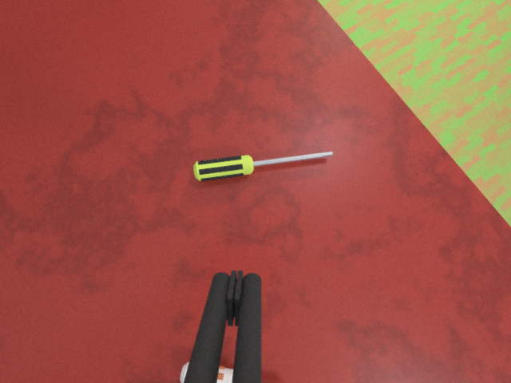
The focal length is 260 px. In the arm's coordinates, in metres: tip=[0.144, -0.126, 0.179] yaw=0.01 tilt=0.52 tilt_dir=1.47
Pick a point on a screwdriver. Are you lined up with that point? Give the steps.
Screwdriver: at (242, 165)
Going straight down, the gripper lands at: (240, 263)
Gap right in the picture: about 0.000 m
Gap up in the picture: about 0.086 m
Picture right, in the arm's axes = (cos(yaw), sin(yaw)) = (cos(0.01), sin(0.01)) = (1.000, 0.010)
Picture up, in the arm's axes = (-sin(yaw), cos(yaw)) = (-0.010, 1.000)
Move = gap right * picture right + gap up * picture up = 0.000 * (1.000, 0.010) + 0.086 * (-0.010, 1.000) = (-0.001, 0.086) m
Goal = tip + move = (0.144, -0.126) + (-0.001, 0.086) = (0.143, -0.040) m
Length of the move = sqrt((-0.001)^2 + 0.086^2) = 0.086 m
Lined up (within 0.02 m)? 0.086 >= 0.02, so no
